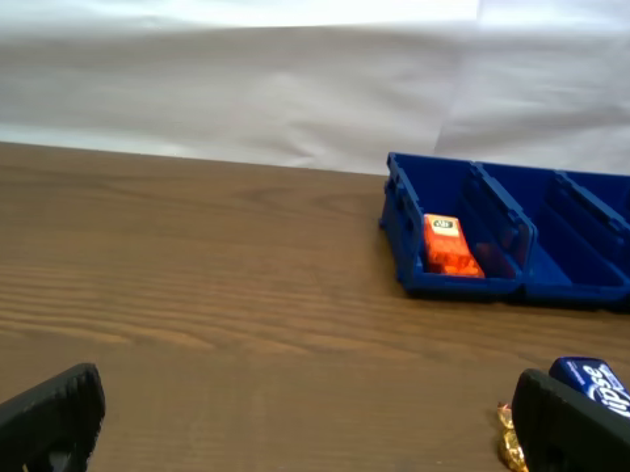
[INFO] depth reading for pixel (484, 399): 30.9 centimetres
[INFO] closer to viewer pixel (626, 264) vs pixel (502, 134): pixel (626, 264)
[INFO] which farther pixel (307, 314) or pixel (130, 192): pixel (130, 192)
[INFO] distance camera to pixel (248, 407): 27.8 centimetres
[INFO] lens-to-pixel (129, 314) distance: 33.6 centimetres
